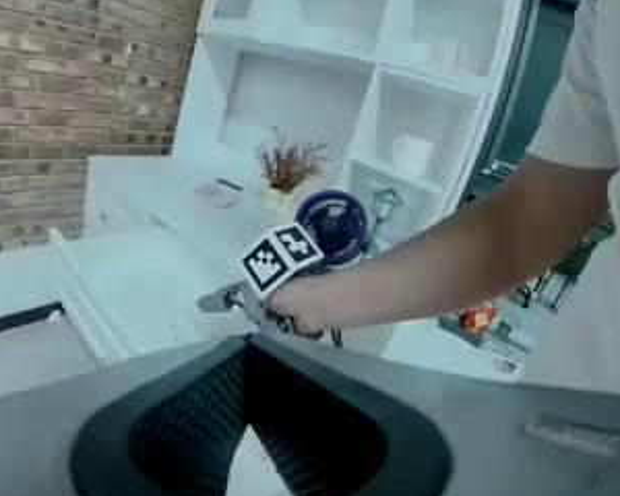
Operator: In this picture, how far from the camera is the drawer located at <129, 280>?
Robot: approximately 0.639 m
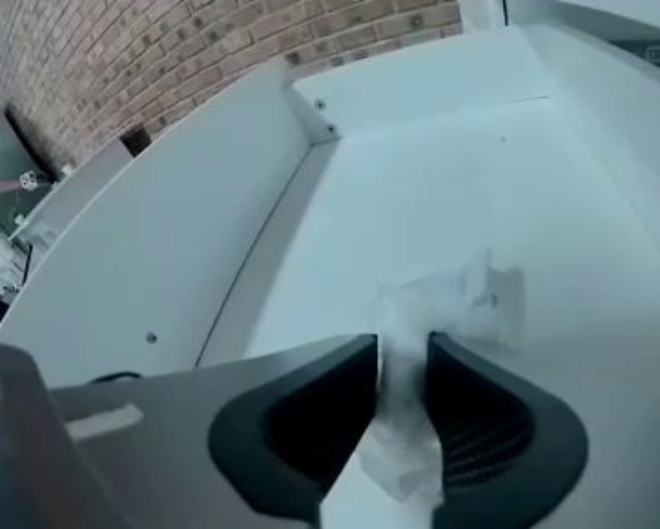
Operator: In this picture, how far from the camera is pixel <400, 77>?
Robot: approximately 0.239 m
